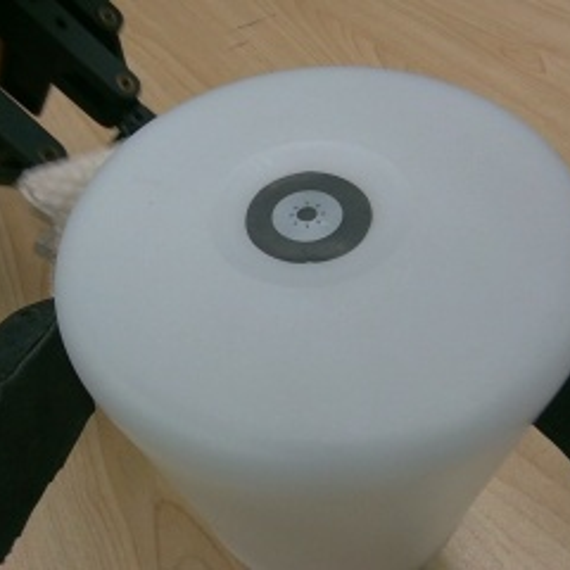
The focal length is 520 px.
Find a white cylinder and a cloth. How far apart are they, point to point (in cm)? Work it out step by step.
White cylinder: pixel (321, 309), depth: about 6.1 cm
Cloth: pixel (65, 179), depth: about 12.9 cm
Gap across the image: about 6.4 cm
Depth gap = 12.9 - 6.1 = 6.8 cm
Total distance = sqrt(gap across the image^2 + depth gap^2) = sqrt(6.4^2 + 6.8^2) = 9.3 cm
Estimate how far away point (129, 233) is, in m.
0.07
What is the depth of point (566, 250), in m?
0.07
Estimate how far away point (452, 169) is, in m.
0.07
